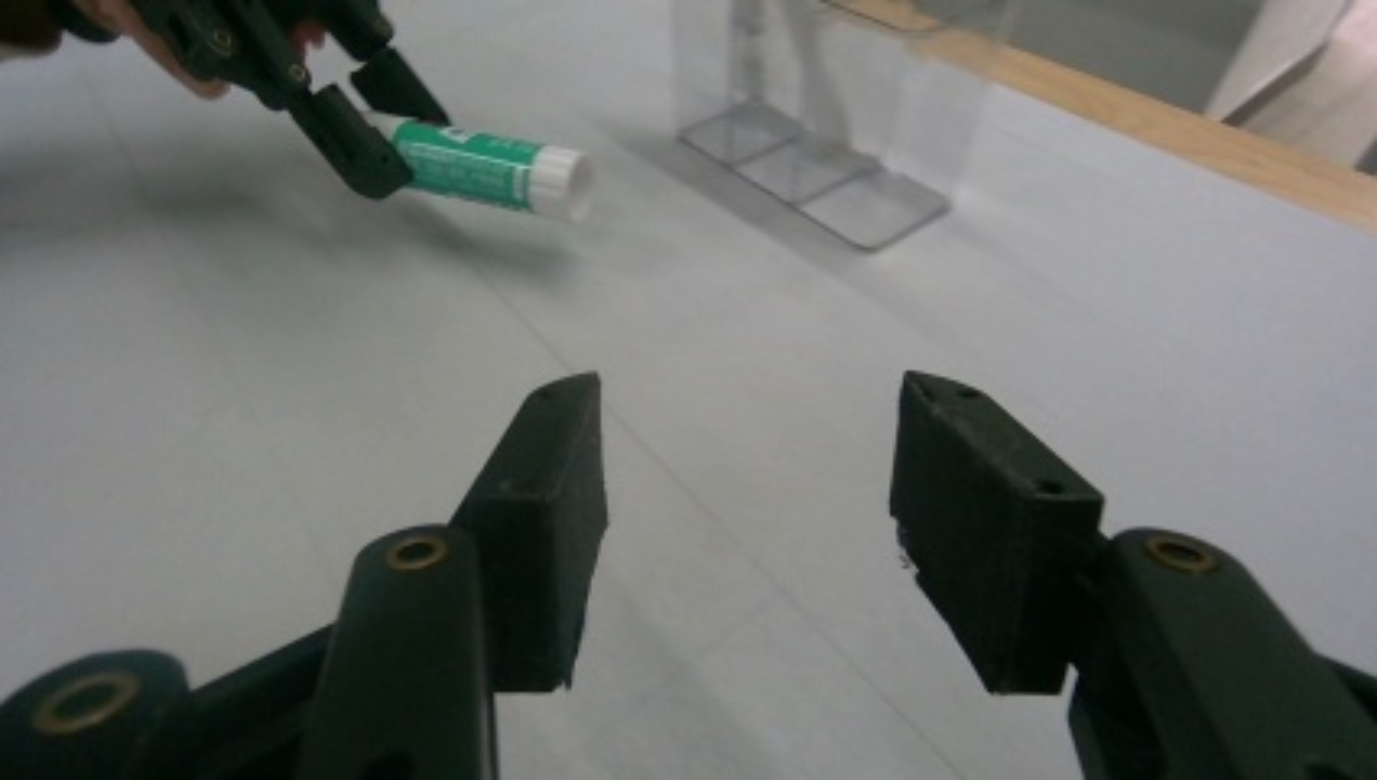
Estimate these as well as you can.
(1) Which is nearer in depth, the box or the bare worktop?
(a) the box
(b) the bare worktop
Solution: b
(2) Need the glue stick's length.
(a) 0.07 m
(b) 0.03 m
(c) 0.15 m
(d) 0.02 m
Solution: a
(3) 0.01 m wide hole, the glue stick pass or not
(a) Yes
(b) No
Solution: b
